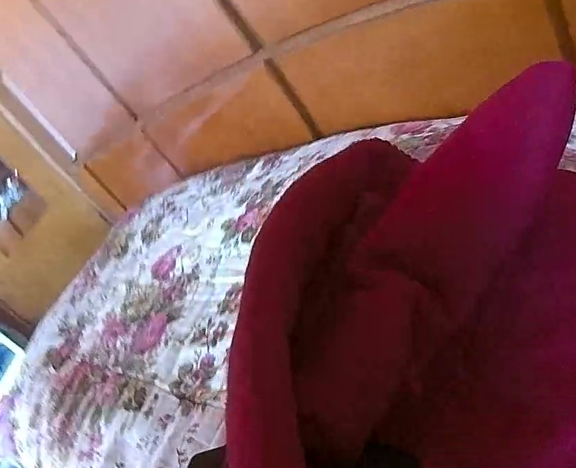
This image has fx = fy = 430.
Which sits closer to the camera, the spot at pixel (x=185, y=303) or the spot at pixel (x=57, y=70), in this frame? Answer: spot at pixel (x=185, y=303)
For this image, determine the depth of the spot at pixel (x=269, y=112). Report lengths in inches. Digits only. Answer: 26.3
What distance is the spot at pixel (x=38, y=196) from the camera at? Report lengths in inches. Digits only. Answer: 88.4
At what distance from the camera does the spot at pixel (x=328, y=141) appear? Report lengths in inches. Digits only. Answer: 23.1
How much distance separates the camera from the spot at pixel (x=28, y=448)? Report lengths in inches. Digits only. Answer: 18.6
